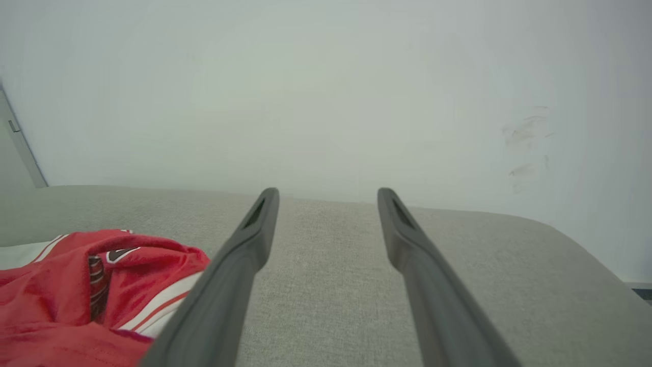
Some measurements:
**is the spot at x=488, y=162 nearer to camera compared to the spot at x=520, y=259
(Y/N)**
N

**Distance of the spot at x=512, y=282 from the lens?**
roughly 27.4cm

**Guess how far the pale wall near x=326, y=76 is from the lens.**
roughly 53.2cm

